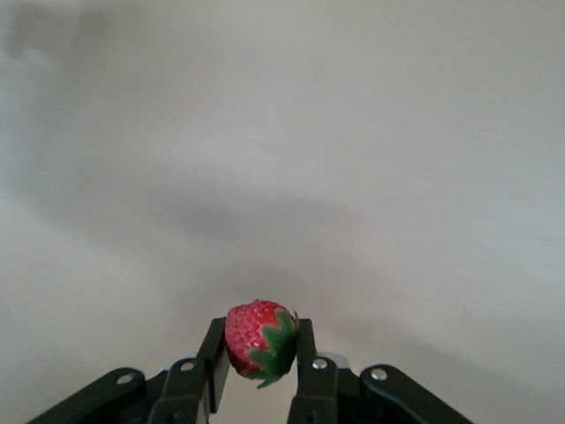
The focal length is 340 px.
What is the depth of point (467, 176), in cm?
22.5
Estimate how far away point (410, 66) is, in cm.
23.9
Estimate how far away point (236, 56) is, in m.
0.282
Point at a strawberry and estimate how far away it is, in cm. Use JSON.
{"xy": [261, 329], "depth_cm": 13.0}
